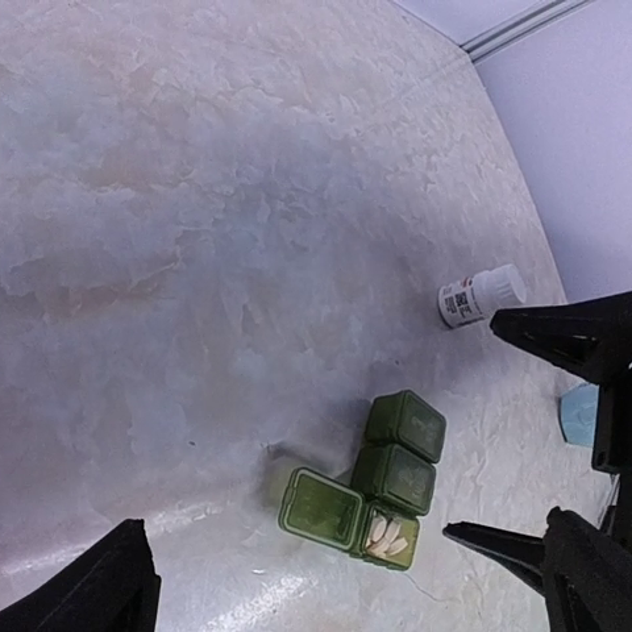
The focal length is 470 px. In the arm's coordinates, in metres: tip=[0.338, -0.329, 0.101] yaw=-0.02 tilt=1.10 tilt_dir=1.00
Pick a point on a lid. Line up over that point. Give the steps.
Lid: at (321, 510)
Spot straight below the gripper: (170, 526)
Gap right in the picture: about 0.061 m
Gap up in the picture: about 0.009 m
Picture right, in the arm's axes = (cos(yaw), sin(yaw)) = (cos(-0.02), sin(-0.02)) = (1.000, -0.020)
Picture up, in the arm's axes = (-sin(yaw), cos(yaw)) = (0.020, 1.000)
Move = gap right * picture right + gap up * picture up = 0.061 * (1.000, -0.020) + 0.009 * (0.020, 1.000) = (0.061, 0.008) m
Goal = tip + move = (0.338, -0.329) + (0.061, 0.008) = (0.399, -0.321) m
Distance to move = sqrt(0.061^2 + 0.008^2) = 0.062 m
Lined up before the move (within 0.02 m)? 0.062 >= 0.02, so no
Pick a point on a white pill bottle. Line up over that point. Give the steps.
White pill bottle: at (470, 299)
Spot straight below the gripper: (170, 526)
Gap right in the picture: about 0.188 m
Gap up in the picture: about 0.145 m
Picture right, in the arm's axes = (cos(yaw), sin(yaw)) = (cos(-0.02), sin(-0.02)) = (1.000, -0.020)
Picture up, in the arm's axes = (-sin(yaw), cos(yaw)) = (0.020, 1.000)
Move = gap right * picture right + gap up * picture up = 0.188 * (1.000, -0.020) + 0.145 * (0.020, 1.000) = (0.191, 0.141) m
Goal = tip + move = (0.338, -0.329) + (0.191, 0.141) = (0.529, -0.188) m
Distance to move = sqrt(0.191^2 + 0.141^2) = 0.237 m
Lined up before the move (within 0.02 m)? 0.237 >= 0.02, so no
